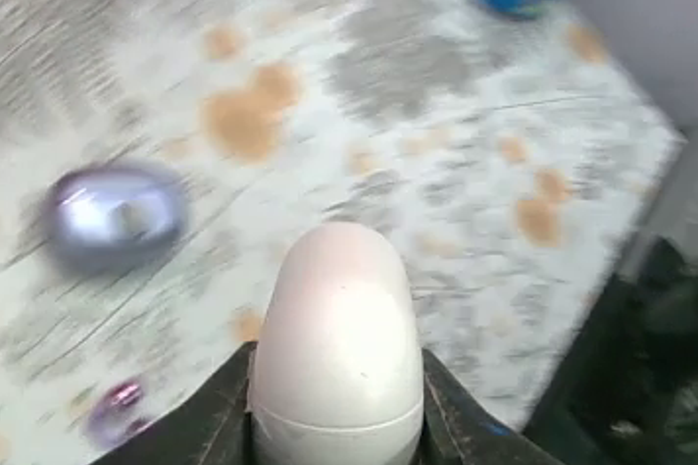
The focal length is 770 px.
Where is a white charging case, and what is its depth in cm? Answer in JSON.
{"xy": [336, 361], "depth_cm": 10.4}
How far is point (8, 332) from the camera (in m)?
0.319
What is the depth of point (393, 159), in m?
0.479
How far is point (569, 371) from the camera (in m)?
0.485
